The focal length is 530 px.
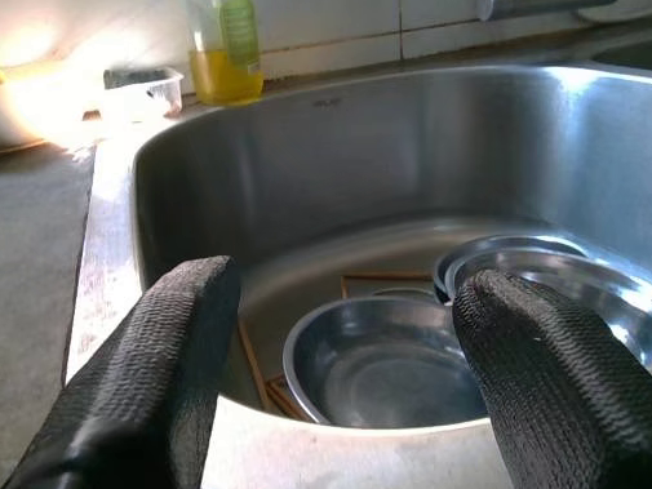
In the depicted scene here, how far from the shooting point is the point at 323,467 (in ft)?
0.413

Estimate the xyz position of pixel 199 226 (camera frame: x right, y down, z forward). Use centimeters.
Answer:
(-11.6, -1.7, 48.2)

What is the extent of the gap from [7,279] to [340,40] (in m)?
0.470

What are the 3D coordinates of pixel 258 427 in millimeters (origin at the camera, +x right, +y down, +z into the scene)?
(-18, 48, 139)

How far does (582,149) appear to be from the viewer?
521mm

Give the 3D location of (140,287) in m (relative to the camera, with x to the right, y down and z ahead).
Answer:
(-0.077, 0.018, 0.217)

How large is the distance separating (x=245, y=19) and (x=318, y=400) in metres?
0.357

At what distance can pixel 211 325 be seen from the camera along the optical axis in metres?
0.082

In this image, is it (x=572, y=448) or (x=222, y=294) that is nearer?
(x=572, y=448)

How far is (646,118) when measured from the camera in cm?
45.9

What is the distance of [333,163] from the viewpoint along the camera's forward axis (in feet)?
1.898

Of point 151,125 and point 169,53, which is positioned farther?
point 169,53

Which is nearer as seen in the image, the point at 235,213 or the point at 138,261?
the point at 138,261

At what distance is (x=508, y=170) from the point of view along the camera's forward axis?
0.585 meters

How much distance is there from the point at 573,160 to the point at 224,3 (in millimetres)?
376

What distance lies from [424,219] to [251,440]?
51.3 cm

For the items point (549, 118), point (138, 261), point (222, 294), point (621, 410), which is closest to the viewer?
point (621, 410)

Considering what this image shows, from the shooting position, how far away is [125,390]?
0.062 meters

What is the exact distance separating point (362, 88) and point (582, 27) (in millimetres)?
353

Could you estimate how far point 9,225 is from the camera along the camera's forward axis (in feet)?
0.970

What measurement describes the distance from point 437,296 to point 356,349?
10.5 cm

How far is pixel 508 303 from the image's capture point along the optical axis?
0.283ft

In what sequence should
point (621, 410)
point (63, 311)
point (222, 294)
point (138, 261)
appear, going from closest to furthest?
point (621, 410), point (222, 294), point (63, 311), point (138, 261)
